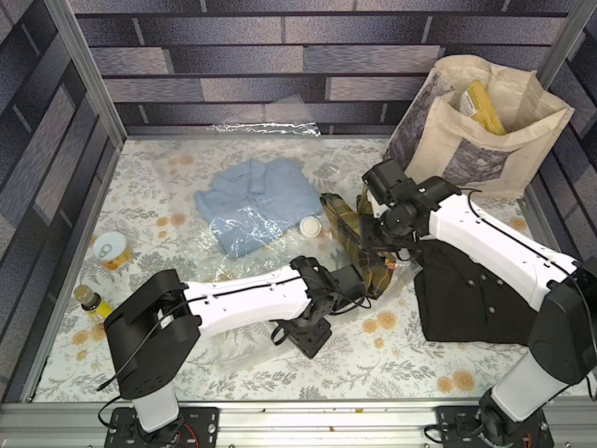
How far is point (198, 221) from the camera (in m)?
1.052
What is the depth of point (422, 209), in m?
0.597
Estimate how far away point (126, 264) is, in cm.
95.9
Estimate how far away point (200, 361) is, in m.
0.837
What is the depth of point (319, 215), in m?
1.030
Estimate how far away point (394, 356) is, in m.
0.840
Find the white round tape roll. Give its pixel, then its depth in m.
(109, 246), 0.934 m
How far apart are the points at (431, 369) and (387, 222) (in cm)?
35.1
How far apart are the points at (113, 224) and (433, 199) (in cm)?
80.8
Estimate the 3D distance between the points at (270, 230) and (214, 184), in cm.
22.2
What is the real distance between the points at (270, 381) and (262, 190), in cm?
45.3
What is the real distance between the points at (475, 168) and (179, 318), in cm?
74.0
